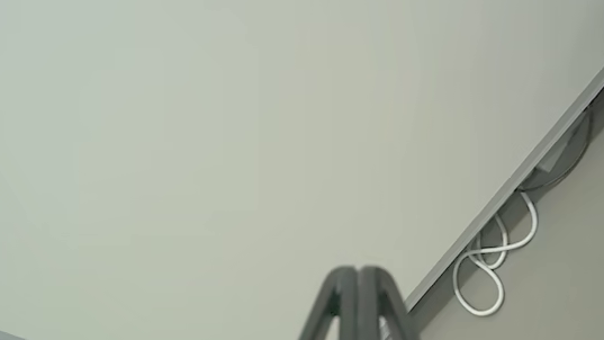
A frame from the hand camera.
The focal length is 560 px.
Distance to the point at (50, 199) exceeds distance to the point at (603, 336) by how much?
206 millimeters

